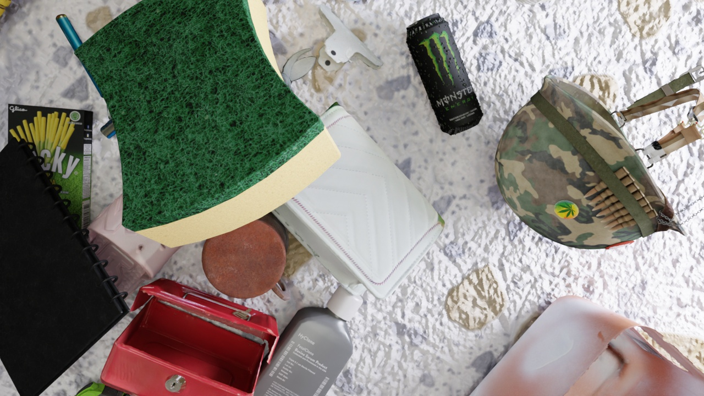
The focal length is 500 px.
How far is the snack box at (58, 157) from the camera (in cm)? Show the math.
Edges: (82, 109), (82, 228)
True size ≈ 13.6 cm
Size in the image = 228 - 109 = 119 px
Depth = focal length × true size / size in the image = 500 × 13.6 / 119 = 57.1 cm
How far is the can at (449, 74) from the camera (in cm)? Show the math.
Edges: (420, 19), (464, 130)
True size ≈ 14.3 cm
Size in the image = √((464 - 420)² + (130 - 19)²) = 119 px
Depth = focal length × true size / size in the image = 500 × 14.3 / 119 = 60.1 cm
